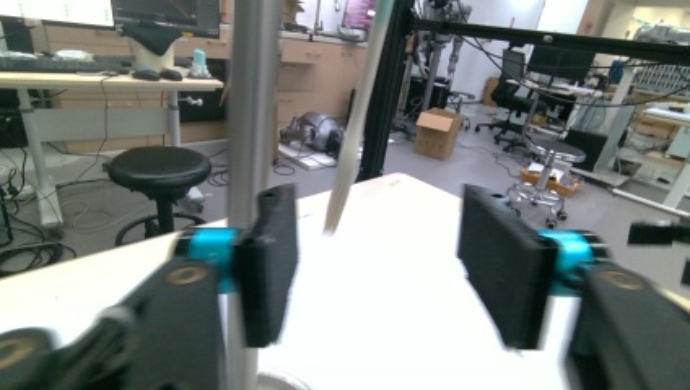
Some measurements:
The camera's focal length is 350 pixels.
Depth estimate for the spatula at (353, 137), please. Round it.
0.13 meters
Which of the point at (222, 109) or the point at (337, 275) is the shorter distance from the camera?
The point at (337, 275)
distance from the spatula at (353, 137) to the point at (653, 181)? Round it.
4.34 meters
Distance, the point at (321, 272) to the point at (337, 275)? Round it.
0.02 meters
